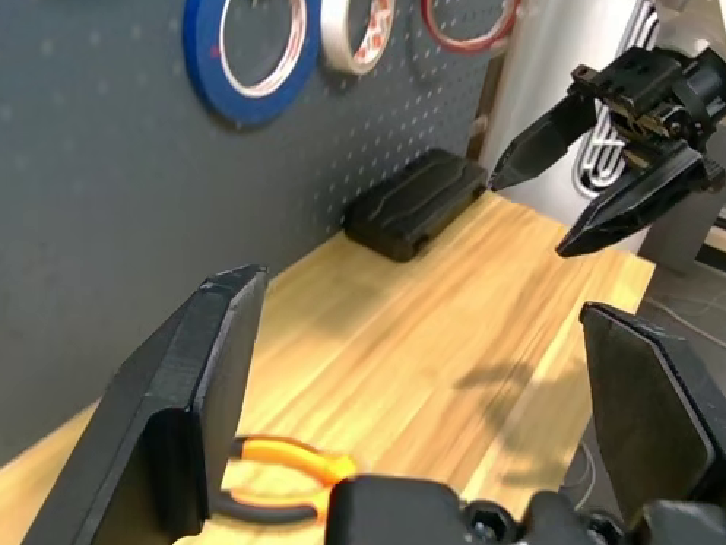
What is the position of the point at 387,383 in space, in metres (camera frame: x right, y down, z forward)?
(0.018, 0.087, 0.441)

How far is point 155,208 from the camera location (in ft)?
1.192

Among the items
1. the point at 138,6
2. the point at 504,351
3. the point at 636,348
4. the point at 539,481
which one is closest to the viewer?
the point at 636,348

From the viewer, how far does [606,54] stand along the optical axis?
2.783 feet

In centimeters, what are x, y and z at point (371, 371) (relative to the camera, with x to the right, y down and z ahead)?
(0.6, 7.9, 45.0)

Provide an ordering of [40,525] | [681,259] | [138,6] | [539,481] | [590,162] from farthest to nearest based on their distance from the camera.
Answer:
[681,259]
[590,162]
[539,481]
[138,6]
[40,525]

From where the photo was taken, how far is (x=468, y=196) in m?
0.666

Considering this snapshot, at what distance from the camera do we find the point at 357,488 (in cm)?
6.2

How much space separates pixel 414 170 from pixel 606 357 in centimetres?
57.8

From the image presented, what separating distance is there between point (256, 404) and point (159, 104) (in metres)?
0.214

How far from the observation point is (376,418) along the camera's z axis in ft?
1.355

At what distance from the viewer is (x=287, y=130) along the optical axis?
44.5cm

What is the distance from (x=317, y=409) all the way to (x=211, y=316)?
1.090 ft

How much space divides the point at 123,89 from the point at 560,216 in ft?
2.891

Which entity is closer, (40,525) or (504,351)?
(40,525)

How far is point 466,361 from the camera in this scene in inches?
18.39

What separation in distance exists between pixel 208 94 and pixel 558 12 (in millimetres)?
696

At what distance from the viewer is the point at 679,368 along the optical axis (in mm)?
89

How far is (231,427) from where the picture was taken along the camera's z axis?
0.339ft

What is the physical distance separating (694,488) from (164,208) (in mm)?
347

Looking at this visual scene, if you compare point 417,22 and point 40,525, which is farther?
point 417,22

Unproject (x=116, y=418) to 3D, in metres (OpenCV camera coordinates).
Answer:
(-0.033, 0.020, 0.078)

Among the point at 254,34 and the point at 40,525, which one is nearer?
the point at 40,525
